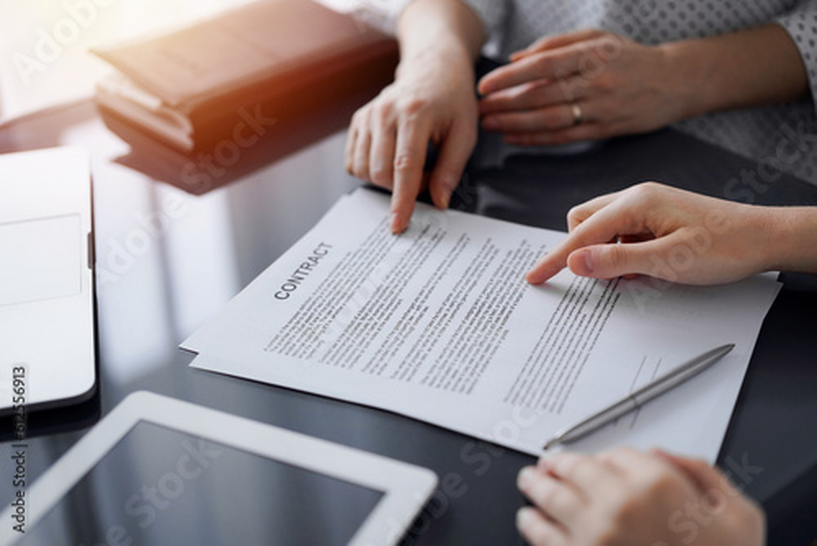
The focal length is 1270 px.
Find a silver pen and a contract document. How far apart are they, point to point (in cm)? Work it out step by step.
Silver pen: at (639, 396), depth ≈ 62.6 cm
Contract document: at (486, 331), depth ≈ 67.8 cm
Gap in the image plane ≈ 7.8 cm
Depth gap = 67.8 - 62.6 = 5.2 cm
Total distance = sqrt(gap in the image plane^2 + depth gap^2) = sqrt(7.8^2 + 5.2^2) = 9.4 cm
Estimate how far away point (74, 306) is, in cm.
69.9
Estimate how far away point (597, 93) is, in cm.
85.2
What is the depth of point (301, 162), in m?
0.86
